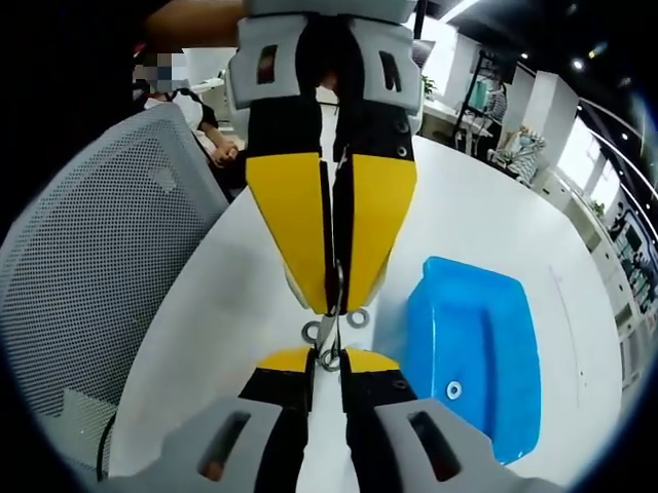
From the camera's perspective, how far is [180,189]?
7.58 inches

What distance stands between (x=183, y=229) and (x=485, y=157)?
2.497 metres

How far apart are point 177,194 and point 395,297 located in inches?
9.94

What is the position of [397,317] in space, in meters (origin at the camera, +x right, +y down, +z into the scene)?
(0.059, 0.060, 0.180)

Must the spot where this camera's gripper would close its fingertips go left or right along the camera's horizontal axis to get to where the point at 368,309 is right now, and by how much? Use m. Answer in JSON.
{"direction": "right", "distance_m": 0.029}

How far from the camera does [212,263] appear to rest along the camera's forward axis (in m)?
0.191

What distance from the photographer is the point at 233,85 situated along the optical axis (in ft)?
0.173

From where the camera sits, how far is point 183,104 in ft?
1.833

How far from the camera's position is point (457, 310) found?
186 mm

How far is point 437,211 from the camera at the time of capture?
0.988ft

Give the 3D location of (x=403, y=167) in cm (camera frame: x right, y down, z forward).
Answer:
(2.2, -2.5, 5.9)

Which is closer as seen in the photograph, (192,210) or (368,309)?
(368,309)

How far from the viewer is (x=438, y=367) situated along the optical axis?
0.485 ft

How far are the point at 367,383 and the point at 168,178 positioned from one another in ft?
0.825

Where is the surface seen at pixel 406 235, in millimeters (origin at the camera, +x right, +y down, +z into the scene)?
(93, -18, 253)

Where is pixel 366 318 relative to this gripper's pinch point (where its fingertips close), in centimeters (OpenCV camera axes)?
(2.6, -0.4, 5.1)

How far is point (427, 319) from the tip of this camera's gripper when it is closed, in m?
0.065

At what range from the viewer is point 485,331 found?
171 millimetres

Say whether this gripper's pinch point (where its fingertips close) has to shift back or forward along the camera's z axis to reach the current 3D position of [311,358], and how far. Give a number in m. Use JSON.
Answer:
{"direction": "back", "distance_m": 0.032}

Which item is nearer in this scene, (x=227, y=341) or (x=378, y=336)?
(x=227, y=341)

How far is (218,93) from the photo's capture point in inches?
86.85

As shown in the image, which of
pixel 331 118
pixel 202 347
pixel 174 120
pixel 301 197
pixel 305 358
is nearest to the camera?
pixel 301 197

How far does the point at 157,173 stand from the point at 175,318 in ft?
0.489

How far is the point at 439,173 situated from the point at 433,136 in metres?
2.421

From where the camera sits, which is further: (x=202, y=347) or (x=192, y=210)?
(x=192, y=210)

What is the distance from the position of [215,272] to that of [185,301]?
0.134 ft

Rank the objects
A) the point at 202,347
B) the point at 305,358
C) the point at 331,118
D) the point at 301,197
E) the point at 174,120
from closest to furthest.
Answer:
the point at 301,197 → the point at 305,358 → the point at 202,347 → the point at 174,120 → the point at 331,118
